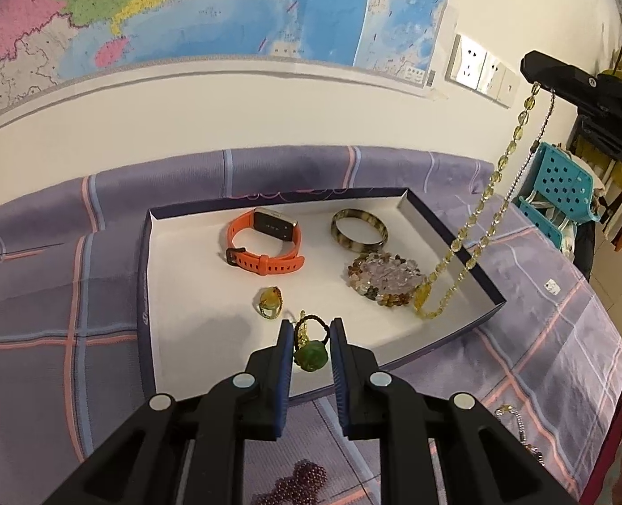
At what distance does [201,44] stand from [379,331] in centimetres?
31.9

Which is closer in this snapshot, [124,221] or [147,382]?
[147,382]

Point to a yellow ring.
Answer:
(269, 302)

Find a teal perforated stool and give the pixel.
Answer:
[563, 188]

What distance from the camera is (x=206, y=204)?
0.797 ft

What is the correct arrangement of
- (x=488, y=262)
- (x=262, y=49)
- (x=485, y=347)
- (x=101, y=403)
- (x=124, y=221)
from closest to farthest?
(x=101, y=403), (x=485, y=347), (x=262, y=49), (x=124, y=221), (x=488, y=262)

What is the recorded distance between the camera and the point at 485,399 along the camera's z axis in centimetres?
17.2

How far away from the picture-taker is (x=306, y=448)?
0.451ft

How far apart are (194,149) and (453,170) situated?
0.453 m

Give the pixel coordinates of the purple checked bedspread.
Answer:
(39, 327)

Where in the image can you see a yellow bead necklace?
[483, 206]

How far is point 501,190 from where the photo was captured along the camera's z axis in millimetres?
660

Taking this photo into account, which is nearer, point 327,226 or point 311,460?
point 311,460

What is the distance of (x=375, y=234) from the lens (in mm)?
293

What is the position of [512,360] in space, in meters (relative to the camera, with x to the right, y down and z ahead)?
(0.198, 0.104, 0.200)

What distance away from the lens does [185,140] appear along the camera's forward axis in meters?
0.270

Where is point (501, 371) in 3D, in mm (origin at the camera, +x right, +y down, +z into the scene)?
(177, 109, 191)

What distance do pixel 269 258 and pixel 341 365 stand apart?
0.140 metres

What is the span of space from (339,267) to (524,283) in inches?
10.46

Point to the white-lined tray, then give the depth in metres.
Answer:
(146,282), 0.178 metres

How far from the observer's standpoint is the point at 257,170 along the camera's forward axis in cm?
31.1

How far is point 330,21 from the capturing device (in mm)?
230

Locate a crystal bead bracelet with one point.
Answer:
[384,278]
